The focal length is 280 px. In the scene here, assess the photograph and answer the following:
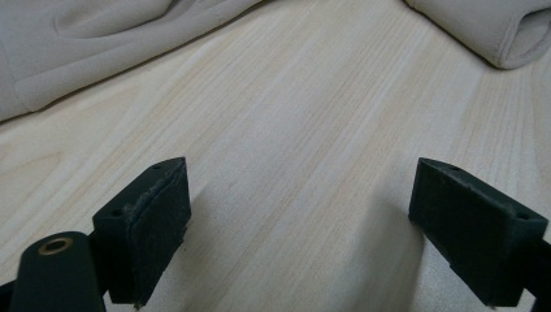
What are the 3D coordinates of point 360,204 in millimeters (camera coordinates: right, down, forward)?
(33, 19, 108)

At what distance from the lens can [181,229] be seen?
0.271 feet

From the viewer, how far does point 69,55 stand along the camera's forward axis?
5.62 inches

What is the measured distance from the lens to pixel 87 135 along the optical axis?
12.1 cm

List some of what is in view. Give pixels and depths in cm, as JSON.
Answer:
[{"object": "central glove", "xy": [98, 44], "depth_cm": 14.5}]

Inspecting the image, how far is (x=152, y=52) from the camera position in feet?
0.465

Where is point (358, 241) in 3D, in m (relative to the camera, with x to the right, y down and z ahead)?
(0.030, 0.031, 0.102)

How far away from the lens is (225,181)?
0.112 meters

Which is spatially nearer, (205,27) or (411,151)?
(411,151)

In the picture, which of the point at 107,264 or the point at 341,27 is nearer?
the point at 107,264

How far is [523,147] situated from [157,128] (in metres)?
0.158

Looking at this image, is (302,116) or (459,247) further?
(302,116)

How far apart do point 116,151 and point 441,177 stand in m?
0.120

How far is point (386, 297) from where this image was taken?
0.094 metres

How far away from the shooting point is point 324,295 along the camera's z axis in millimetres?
94

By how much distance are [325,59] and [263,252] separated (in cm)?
9.8

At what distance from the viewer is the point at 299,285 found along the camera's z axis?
0.096m

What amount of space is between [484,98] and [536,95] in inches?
0.98
